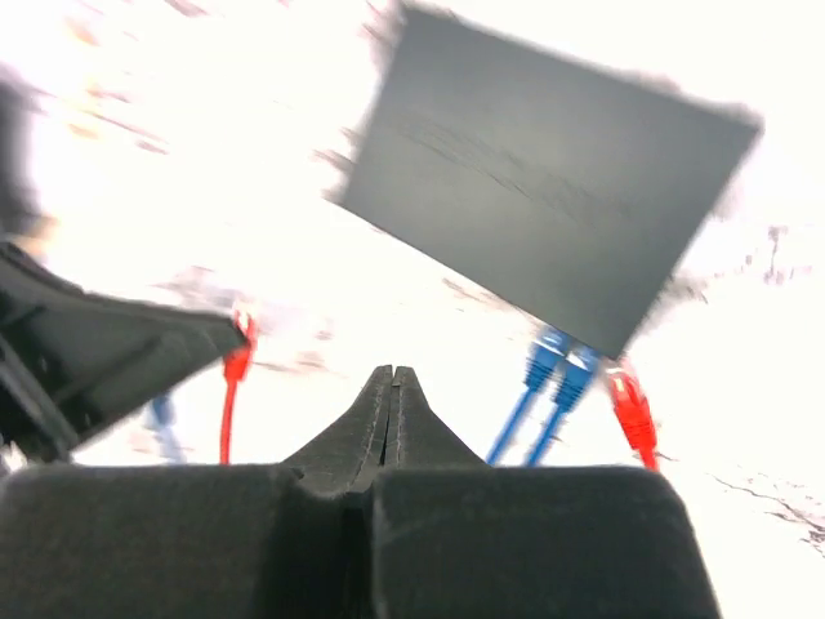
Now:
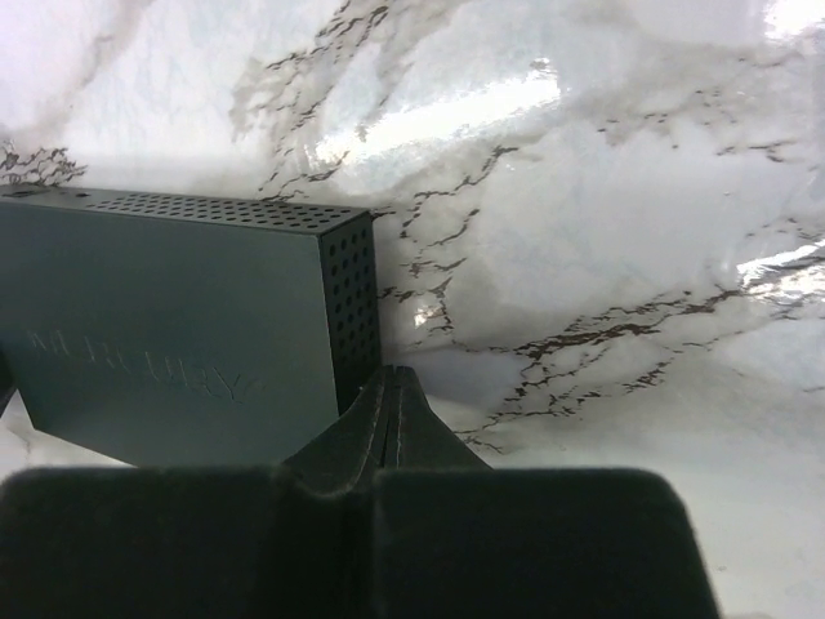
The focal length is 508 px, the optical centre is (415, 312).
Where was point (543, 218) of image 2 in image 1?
out of view
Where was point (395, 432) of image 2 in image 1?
on the gripper
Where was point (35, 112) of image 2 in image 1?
out of view
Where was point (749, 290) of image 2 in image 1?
out of view
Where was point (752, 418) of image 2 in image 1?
out of view
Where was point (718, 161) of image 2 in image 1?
out of view
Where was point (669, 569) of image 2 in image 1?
on the gripper
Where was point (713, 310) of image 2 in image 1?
out of view
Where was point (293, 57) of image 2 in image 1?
out of view
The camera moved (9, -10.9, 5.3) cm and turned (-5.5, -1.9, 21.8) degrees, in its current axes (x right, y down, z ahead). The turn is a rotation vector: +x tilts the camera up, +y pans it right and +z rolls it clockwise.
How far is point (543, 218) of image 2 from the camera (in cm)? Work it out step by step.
Same point in image 1: out of view, so can't triangulate
Depth by eye ~ 11.7 cm
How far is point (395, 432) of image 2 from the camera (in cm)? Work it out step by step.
Same point in image 1: it moves with the camera, so can't triangulate
Depth by eye ~ 9.4 cm
